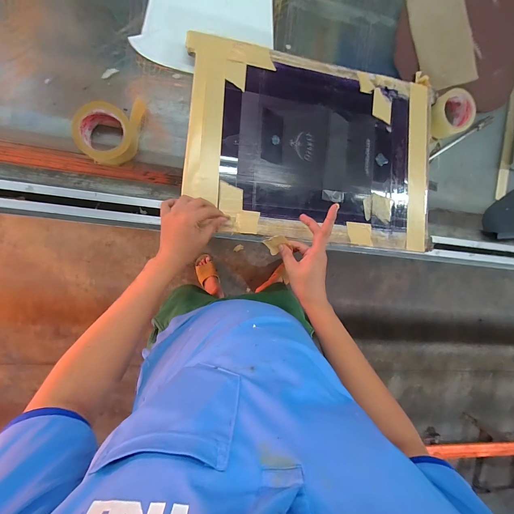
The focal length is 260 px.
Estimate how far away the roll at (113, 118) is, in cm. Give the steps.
Endpoints: (71, 124), (143, 124)
Physical span ≈ 14.1 cm
Span in the image = 143 − 71 = 72 px
Distance from the camera = focal length × physical span / span in the image = 260 × 14.1 / 72 = 50.9 cm
